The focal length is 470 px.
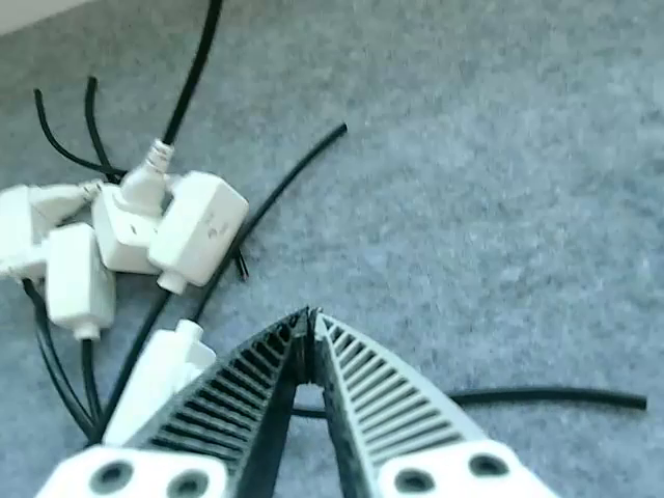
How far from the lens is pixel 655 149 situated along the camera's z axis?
0.20 meters

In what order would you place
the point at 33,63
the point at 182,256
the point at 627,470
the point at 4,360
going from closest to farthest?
the point at 627,470, the point at 182,256, the point at 4,360, the point at 33,63

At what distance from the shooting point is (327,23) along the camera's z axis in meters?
0.30

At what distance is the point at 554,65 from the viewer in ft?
0.77

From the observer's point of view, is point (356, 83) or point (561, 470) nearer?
point (561, 470)

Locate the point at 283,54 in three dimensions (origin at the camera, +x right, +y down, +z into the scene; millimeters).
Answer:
(-30, -122, 294)

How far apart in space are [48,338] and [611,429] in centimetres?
23.2

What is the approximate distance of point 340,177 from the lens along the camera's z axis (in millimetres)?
238

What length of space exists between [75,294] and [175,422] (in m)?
0.16

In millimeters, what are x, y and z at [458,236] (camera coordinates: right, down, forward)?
(55, -6, 206)

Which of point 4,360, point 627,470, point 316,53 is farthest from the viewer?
point 316,53

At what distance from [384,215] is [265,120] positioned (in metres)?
0.10

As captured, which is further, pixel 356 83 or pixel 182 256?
pixel 356 83

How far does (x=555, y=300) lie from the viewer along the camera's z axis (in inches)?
7.20

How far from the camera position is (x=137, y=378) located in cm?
18.7

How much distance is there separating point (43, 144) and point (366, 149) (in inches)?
9.00

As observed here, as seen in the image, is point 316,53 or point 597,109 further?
point 316,53

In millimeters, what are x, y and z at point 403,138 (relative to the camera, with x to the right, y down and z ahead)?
(36, -56, 239)

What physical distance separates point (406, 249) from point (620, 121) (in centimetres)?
11.2

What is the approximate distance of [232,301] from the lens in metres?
0.22

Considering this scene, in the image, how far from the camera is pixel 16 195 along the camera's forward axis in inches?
10.23

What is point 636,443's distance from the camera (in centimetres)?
15.6

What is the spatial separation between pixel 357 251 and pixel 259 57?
15.9 centimetres
